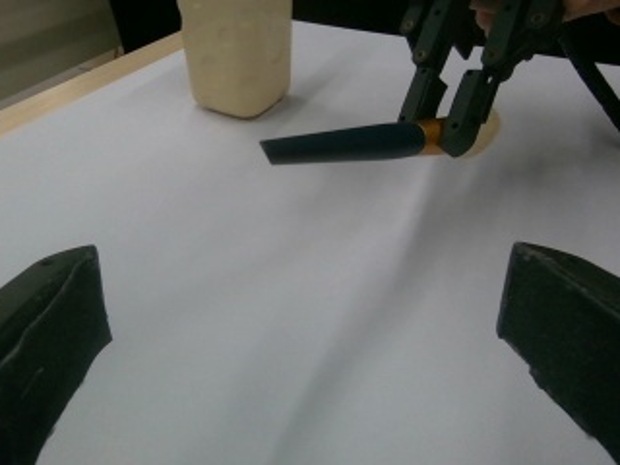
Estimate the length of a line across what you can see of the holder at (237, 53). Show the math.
True size ≈ 9.6 cm
Opposite edges: (186, 60), (289, 60)
Size in the image = 289 - 186 = 103 px
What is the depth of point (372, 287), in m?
0.248
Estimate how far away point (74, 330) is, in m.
0.080
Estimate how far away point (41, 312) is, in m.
0.070
